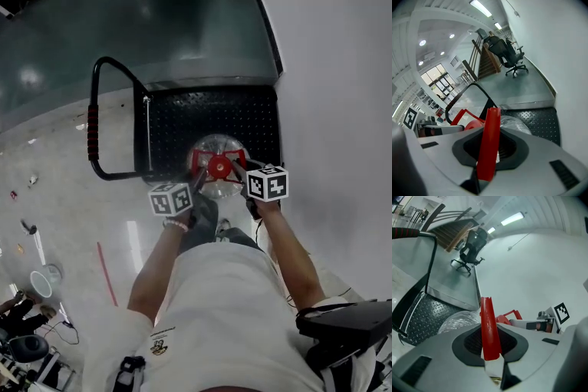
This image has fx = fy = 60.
From the camera's point of view, which is nearer: the point at (x=450, y=297) or the point at (x=471, y=306)? Reply in plain English.
Between the point at (x=450, y=297) and the point at (x=471, y=306), the lens is nearest to the point at (x=450, y=297).
From the camera's point of view, which is nearer: the point at (x=474, y=267) or the point at (x=520, y=250)? Reply in plain English.
Between the point at (x=474, y=267) and the point at (x=520, y=250), the lens is nearest to the point at (x=520, y=250).
From the camera's point of view, which is nearer: the point at (x=450, y=263) or the point at (x=461, y=286)? Reply in plain English.
Between the point at (x=450, y=263) and the point at (x=461, y=286), the lens is nearest to the point at (x=461, y=286).
Depth reading at the point at (x=500, y=267) (centimeters)? Reply in plain English.
The estimated depth of the point at (x=500, y=267) from the camera is 115.6 cm.
Determine the distance from the point at (x=450, y=297) to the point at (x=474, y=267). Answer in centimeters. Reply in plain English.
The estimated distance from the point at (x=474, y=267) to the point at (x=450, y=297) is 225.2 cm.
